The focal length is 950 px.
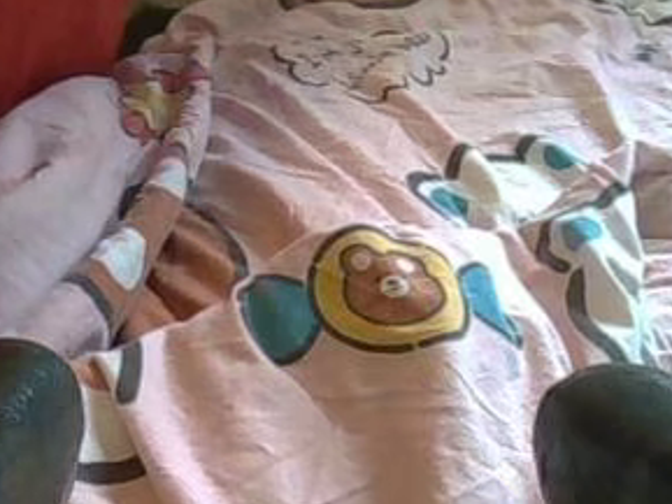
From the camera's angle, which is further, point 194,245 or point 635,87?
point 635,87

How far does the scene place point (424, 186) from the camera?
587mm

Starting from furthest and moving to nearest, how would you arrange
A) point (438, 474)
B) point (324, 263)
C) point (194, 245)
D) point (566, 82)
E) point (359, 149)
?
point (566, 82) → point (359, 149) → point (194, 245) → point (324, 263) → point (438, 474)

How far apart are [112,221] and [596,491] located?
406 mm

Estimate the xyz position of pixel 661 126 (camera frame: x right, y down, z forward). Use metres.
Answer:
(0.232, -0.088, 0.706)

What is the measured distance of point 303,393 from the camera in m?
0.367

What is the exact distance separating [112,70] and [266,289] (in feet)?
1.062

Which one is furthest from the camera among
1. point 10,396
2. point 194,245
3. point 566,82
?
point 566,82

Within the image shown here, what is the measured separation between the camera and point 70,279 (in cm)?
41.3

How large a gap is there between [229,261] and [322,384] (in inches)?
5.35

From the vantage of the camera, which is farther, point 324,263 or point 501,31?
point 501,31

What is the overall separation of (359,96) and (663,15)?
1.206 feet

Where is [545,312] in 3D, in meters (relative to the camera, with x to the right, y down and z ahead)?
(0.098, 0.030, 0.451)

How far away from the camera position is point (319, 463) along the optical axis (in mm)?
345

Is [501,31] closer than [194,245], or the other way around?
[194,245]

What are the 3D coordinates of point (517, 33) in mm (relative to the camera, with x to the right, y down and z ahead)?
(147, -178, 809)

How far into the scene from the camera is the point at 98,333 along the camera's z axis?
1.296ft

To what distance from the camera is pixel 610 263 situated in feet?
1.550

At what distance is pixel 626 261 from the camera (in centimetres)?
47.9

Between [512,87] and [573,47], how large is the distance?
3.92 inches

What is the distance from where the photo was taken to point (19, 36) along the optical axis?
0.508 metres

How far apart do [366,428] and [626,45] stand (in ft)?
1.902

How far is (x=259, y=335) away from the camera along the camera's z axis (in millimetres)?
386
